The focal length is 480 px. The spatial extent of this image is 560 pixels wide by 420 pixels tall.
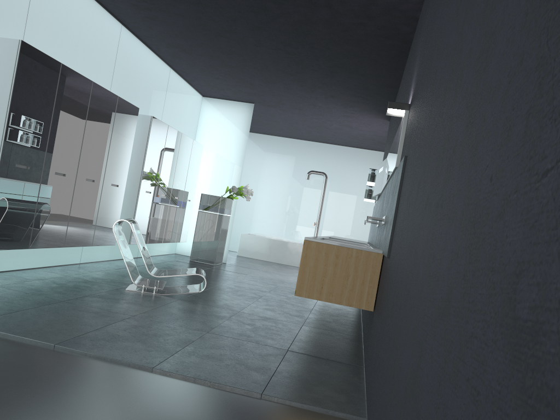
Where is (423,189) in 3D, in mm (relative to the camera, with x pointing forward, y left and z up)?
(2337, -689, 150)

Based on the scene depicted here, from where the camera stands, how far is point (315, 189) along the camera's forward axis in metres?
14.8

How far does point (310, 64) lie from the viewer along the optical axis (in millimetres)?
7875

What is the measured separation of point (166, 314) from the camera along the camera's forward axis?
518 centimetres

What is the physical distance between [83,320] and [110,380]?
1.42 metres

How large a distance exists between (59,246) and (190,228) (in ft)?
17.1

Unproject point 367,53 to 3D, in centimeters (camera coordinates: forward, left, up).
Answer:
(699, -127, 240)

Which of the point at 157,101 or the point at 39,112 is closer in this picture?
the point at 39,112

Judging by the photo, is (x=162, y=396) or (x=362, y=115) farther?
(x=362, y=115)

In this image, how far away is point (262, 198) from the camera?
15.1 m

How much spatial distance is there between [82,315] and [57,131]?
248cm

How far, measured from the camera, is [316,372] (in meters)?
4.06

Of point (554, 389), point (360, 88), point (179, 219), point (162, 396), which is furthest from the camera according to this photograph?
point (179, 219)

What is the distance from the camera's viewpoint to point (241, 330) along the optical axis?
5.06 meters

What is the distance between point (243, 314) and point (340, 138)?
8744 mm

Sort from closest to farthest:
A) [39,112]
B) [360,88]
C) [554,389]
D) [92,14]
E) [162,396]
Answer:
[554,389]
[162,396]
[39,112]
[92,14]
[360,88]

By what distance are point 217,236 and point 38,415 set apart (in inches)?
316

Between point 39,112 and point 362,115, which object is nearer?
point 39,112

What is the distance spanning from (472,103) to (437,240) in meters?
0.47

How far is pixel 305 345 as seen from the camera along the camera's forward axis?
4869mm

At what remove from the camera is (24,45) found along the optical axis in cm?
506

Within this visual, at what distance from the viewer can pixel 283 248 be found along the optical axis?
13.7 metres

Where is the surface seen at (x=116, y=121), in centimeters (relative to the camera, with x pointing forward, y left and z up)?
(710, 239, 146)
